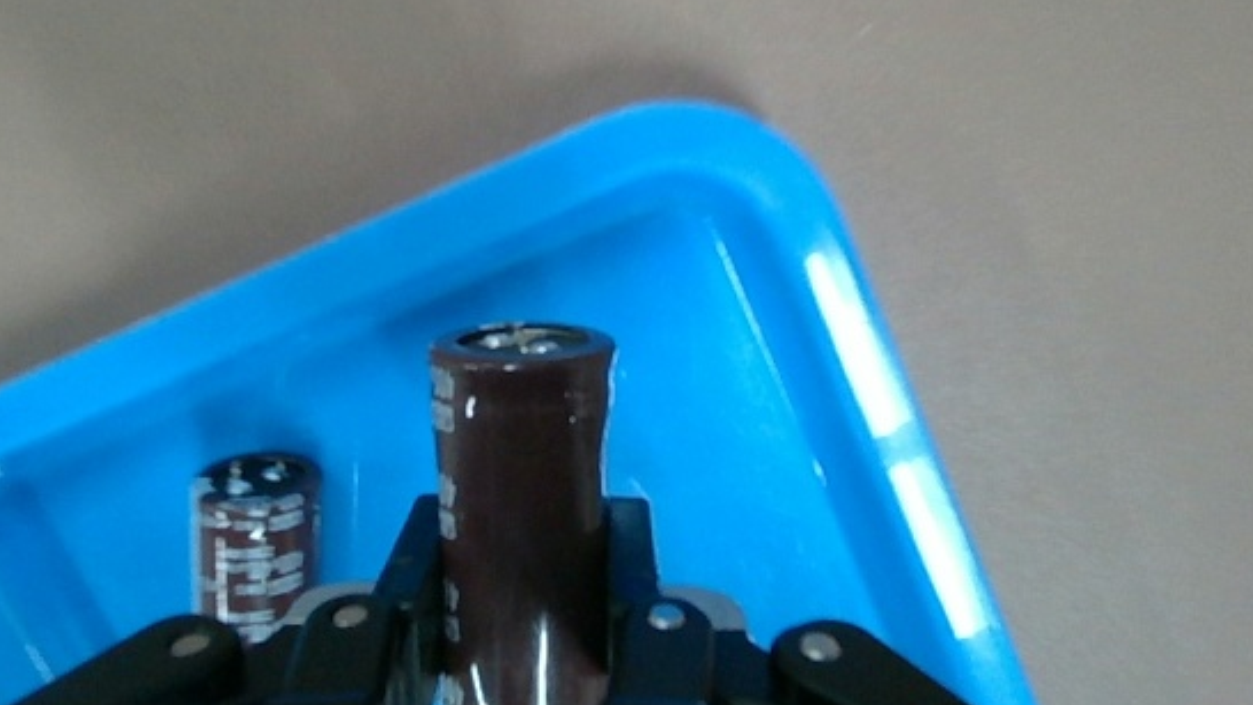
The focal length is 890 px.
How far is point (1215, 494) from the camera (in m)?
0.213
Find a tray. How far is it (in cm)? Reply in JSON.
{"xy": [14, 531], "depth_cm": 23.0}
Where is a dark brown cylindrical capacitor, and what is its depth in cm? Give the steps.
Location: (519, 407)
Edge pixels: (444, 537), (604, 537)
Apparent size = 604 - 444 = 160 px
True size: about 2.4 cm
Distance from the camera = focal length * true size / apparent size = 890 * 2.4 / 160 = 13.3 cm
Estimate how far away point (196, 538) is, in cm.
20.0
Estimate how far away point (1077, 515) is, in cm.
21.6
